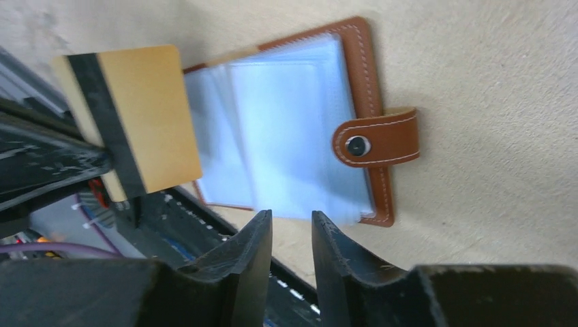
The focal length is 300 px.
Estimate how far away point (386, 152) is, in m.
0.122
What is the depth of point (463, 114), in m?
0.121
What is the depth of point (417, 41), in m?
0.119
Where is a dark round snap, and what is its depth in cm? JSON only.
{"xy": [358, 144], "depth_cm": 12.1}
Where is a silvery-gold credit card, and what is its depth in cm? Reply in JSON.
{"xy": [123, 84], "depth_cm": 14.7}
